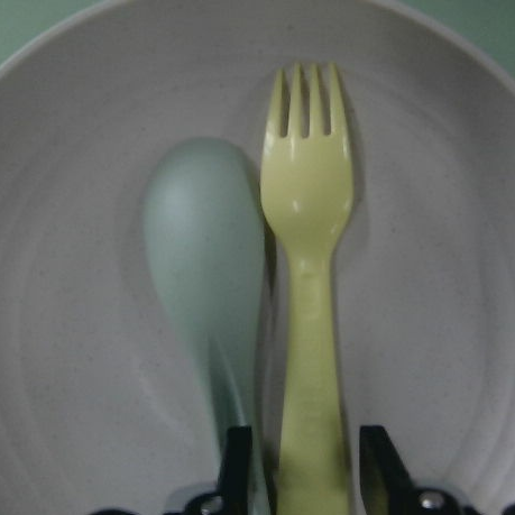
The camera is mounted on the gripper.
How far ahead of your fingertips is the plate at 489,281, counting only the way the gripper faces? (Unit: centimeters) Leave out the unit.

0.6

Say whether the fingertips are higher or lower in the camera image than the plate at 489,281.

lower

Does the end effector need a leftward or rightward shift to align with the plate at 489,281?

right

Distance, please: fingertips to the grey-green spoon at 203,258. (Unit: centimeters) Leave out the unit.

6.9

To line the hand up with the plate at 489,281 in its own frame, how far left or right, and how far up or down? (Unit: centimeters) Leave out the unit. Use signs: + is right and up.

(5.6, 5.5)

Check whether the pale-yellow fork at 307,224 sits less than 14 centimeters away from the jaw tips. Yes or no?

yes

